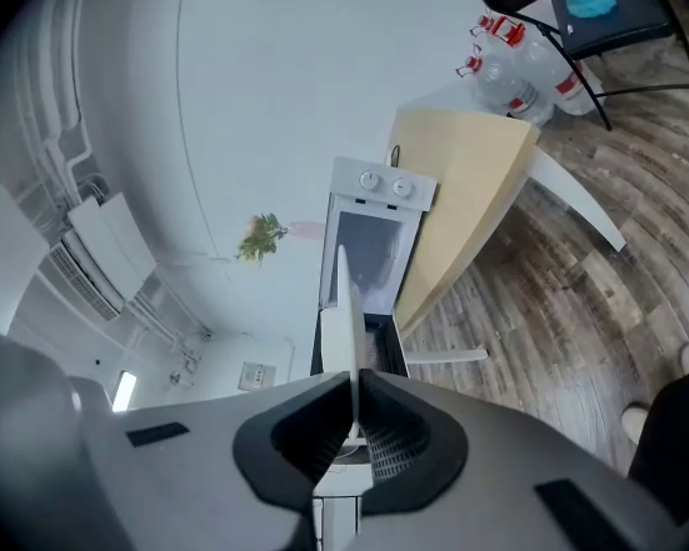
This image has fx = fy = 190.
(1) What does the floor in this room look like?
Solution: Brown and grey wood-look planks
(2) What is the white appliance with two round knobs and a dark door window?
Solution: A microwave
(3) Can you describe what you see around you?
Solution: The view is turned on its side and shows a room with pale walls, where a white microwave sits on a light wood-coloured table. Large clear bottles with red caps and a dark chair are off to one side, and pipes run along the ceiling. My gripper is in the foreground, with a thin white object between its fingers.
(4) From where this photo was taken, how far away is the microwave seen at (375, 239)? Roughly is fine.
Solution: around 0.49 m
